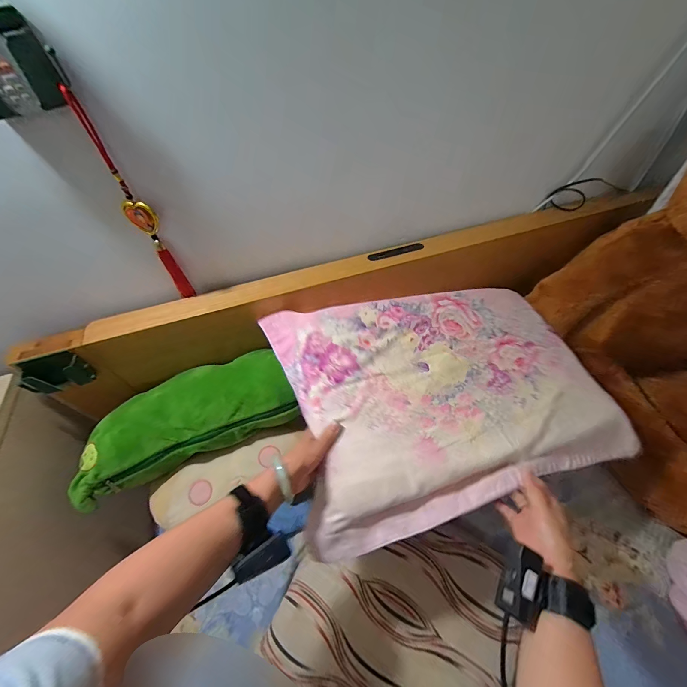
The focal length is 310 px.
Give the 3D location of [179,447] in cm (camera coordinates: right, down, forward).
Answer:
(-33.4, 21.1, 63.2)

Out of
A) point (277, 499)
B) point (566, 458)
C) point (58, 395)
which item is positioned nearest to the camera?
point (277, 499)

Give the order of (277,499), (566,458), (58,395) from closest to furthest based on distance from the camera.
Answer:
(277,499) → (566,458) → (58,395)

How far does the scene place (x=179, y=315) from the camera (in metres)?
0.628

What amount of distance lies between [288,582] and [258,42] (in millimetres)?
1183

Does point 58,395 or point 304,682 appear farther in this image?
point 58,395

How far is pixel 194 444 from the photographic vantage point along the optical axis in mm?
641

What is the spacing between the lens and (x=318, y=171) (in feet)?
2.943

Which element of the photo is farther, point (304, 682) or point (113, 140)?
point (304, 682)

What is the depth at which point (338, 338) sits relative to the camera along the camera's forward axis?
584 millimetres

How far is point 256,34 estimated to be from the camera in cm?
68.2

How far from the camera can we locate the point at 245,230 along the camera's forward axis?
756 millimetres

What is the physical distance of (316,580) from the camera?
2.036 ft

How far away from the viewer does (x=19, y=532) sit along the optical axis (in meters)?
0.591

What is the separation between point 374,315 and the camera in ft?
2.032

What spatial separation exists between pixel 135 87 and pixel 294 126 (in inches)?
15.76

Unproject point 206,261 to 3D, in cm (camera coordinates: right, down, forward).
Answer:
(-29.8, -17.8, 67.1)

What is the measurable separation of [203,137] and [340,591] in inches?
36.64

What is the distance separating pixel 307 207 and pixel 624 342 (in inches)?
35.23

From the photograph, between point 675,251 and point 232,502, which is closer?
point 232,502

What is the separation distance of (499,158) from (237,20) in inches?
30.40

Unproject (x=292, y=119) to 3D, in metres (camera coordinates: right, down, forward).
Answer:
(-0.131, -0.574, 0.793)

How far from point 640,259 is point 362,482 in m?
0.748
